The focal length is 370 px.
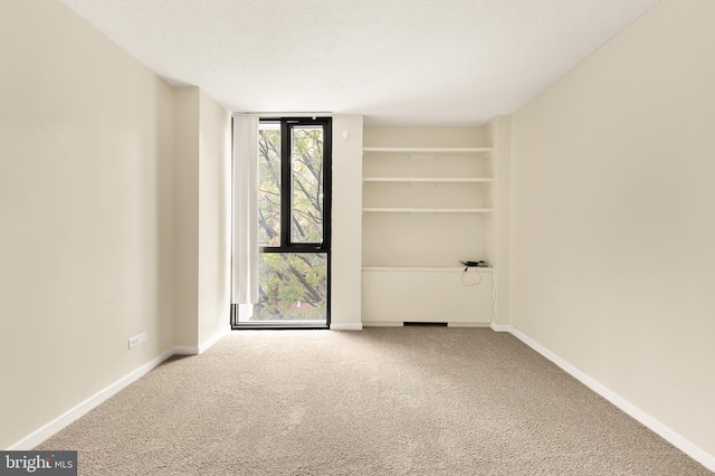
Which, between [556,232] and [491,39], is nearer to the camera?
[491,39]

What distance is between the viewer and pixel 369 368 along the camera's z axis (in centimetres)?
320

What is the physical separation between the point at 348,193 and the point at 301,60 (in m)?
1.72

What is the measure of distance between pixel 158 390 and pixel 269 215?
7.66ft

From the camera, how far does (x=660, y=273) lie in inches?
85.7

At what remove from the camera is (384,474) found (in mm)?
1782

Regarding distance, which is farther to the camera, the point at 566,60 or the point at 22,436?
the point at 566,60

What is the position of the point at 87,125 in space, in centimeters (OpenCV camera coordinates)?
(-179, -74, 242)

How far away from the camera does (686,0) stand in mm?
2027

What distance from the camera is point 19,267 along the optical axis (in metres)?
1.94

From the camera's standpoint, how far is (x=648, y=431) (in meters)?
2.19

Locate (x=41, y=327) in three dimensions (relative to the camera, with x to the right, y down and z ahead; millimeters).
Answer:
(-1792, 511, 2074)

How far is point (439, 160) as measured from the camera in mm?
4891

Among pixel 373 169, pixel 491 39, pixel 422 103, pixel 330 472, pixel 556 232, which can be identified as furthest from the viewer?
pixel 373 169

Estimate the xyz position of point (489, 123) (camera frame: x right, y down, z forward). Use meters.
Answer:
(1.69, -1.46, 4.65)

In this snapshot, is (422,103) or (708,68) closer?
(708,68)

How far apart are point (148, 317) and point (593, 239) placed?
3.71 meters

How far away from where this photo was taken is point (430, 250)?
490 cm

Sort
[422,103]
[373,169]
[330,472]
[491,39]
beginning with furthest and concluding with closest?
[373,169]
[422,103]
[491,39]
[330,472]

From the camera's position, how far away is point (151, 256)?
127 inches

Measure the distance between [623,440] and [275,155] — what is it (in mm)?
4170

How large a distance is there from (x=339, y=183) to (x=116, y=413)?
2988 millimetres

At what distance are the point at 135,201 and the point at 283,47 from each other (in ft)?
5.59
